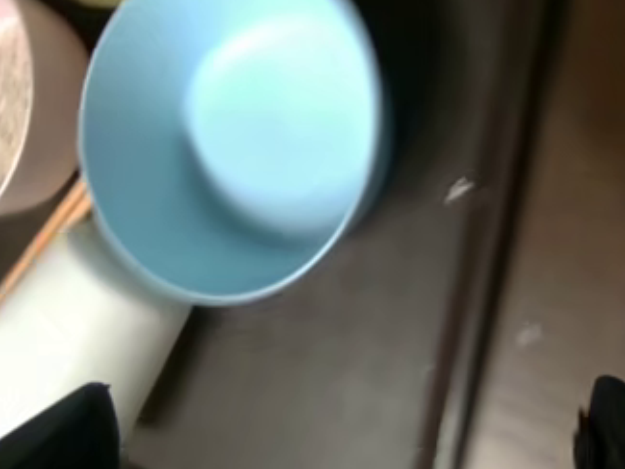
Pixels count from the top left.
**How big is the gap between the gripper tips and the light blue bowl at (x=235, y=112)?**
~184 mm

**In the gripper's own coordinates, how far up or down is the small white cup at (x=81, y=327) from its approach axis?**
down: 62 mm

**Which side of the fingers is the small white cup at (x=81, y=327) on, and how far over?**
left: 93 mm

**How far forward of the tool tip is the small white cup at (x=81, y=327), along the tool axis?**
~114 mm

